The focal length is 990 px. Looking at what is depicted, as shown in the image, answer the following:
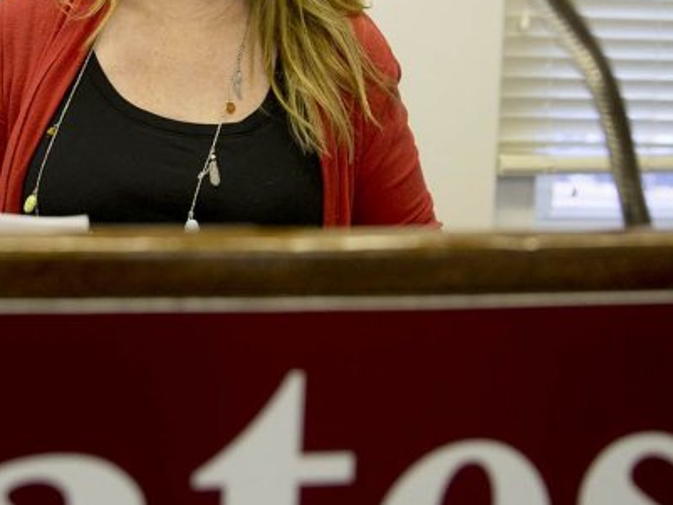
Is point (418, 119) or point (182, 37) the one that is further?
point (418, 119)

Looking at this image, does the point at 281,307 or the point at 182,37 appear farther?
the point at 182,37

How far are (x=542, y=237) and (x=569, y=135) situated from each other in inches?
81.9

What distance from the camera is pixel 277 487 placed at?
54cm

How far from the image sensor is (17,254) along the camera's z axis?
0.48 meters

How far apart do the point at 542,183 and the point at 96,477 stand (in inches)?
89.1

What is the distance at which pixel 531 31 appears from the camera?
8.12 feet

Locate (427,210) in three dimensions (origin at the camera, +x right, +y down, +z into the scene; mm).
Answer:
(133, -65, 1509)

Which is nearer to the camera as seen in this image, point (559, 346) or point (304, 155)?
point (559, 346)

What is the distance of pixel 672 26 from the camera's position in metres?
2.59

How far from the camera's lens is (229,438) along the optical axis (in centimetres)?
53

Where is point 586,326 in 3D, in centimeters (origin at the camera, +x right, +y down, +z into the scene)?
(13, 4, 57)

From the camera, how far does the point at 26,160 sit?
1343mm

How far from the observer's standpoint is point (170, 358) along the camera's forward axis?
0.51 m

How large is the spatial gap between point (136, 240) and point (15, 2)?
107 cm

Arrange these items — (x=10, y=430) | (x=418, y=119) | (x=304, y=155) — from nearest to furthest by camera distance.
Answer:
(x=10, y=430) → (x=304, y=155) → (x=418, y=119)

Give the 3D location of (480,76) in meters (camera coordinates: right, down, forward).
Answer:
(0.35, -0.43, 2.42)

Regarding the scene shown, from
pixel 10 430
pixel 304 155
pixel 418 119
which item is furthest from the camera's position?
pixel 418 119

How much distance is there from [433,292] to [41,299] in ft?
0.67

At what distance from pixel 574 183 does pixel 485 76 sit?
0.53 m

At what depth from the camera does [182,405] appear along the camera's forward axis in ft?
1.69

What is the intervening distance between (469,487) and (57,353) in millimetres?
238

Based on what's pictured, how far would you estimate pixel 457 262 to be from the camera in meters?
0.54
